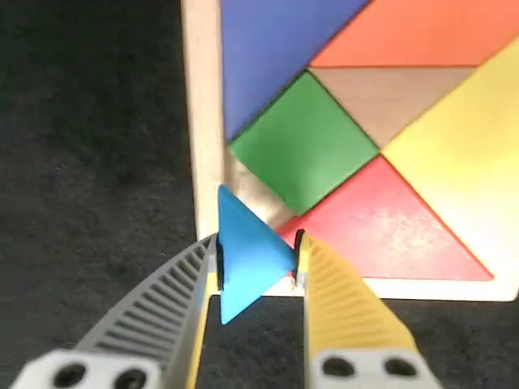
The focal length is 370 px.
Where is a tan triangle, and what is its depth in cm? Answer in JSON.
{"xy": [390, 93], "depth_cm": 11.3}
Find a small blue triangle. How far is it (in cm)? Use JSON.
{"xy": [243, 271], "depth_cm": 11.7}
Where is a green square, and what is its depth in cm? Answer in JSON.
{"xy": [305, 150], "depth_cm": 12.2}
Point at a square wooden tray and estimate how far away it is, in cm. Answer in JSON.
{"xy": [203, 121], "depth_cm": 12.3}
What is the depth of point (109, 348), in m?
0.078
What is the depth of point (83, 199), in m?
0.143
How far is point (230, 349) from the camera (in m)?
0.169
